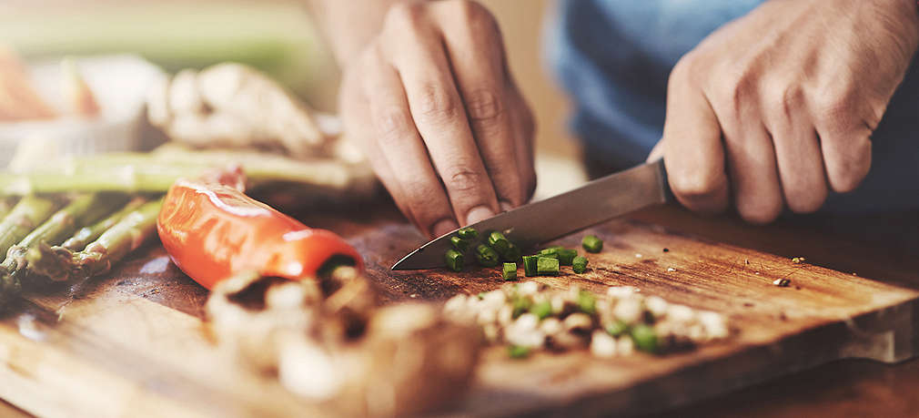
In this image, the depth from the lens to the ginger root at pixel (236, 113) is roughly 657 mm.
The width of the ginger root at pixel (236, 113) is 50 mm.
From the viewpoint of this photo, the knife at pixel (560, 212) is 491 mm away.
